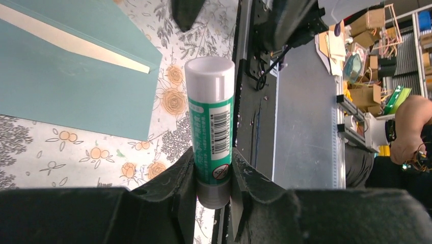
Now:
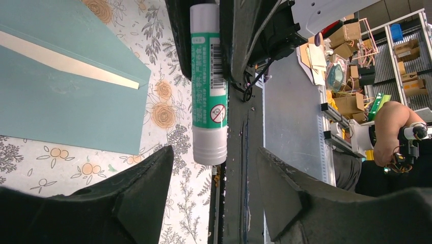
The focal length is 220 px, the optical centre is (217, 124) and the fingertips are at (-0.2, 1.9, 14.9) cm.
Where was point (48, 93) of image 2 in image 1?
[56, 75]
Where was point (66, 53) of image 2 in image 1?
[76, 33]
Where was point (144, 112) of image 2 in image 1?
[154, 98]
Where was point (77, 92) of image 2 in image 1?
[86, 75]
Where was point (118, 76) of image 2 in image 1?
[128, 59]
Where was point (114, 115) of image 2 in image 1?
[123, 99]
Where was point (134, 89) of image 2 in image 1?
[145, 73]
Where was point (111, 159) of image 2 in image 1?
[119, 145]
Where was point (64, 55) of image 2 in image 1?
[74, 35]
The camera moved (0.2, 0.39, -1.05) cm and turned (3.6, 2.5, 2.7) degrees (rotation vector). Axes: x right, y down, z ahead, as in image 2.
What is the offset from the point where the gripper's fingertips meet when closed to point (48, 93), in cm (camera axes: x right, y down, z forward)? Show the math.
Same point in image 1: (56, 75)
Lens distortion: small
Without the rotation = (56, 75) rotated by (-3.6, -2.5, -2.7) degrees = (41, 96)
Shift in x = 41 - 48 = -7 px, too small to triangulate
Estimated depth ~ 23.7 cm
Right of the camera ~ -18.5 cm
Down from the camera ~ -3.4 cm
Offset = (right, down, depth) - fingertips = (-18.5, -3.4, 23.7) - (-0.2, 1.9, 14.9) = (-18.3, -5.3, 8.8) cm
Would the fingertips close on that exact spot? no
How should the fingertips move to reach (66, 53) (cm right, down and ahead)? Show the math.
Same point in image 1: (76, 33)
Lens distortion: small
Without the rotation = (76, 33) rotated by (-3.6, -2.5, -2.7) degrees = (62, 53)
Shift in x = 62 - 66 = -4 px, too small to triangulate
Estimated depth ~ 25.7 cm
Right of the camera ~ -17.9 cm
Down from the camera ~ -8.5 cm
Offset = (right, down, depth) - fingertips = (-17.9, -8.5, 25.7) - (-0.2, 1.9, 14.9) = (-17.7, -10.4, 10.8) cm
Would the fingertips close on that exact spot? no
